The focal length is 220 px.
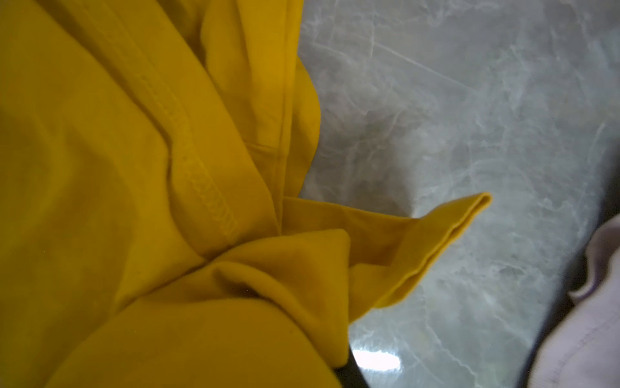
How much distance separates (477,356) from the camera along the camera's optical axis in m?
0.14

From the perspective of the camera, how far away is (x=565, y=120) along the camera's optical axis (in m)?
0.14

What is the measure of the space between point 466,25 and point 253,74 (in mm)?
127

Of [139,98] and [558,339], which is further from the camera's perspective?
[558,339]

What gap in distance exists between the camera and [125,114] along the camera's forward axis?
81mm

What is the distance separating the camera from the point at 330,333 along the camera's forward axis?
0.202 ft

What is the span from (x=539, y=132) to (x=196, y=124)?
0.19 metres

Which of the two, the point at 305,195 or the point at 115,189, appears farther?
the point at 305,195

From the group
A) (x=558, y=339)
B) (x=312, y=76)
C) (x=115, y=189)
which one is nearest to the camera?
(x=115, y=189)

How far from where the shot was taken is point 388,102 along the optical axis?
0.12 metres

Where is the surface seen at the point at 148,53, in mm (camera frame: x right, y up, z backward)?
(-60, 48, -81)

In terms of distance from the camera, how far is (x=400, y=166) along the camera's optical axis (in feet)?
0.41

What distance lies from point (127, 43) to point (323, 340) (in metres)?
0.12

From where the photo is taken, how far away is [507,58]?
0.13 meters

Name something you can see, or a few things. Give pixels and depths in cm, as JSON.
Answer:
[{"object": "yellow folds", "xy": [134, 167], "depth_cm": 8.0}]

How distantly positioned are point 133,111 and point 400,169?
127 mm

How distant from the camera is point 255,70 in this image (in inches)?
3.56

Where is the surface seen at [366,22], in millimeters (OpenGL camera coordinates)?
(31, 85, -117)
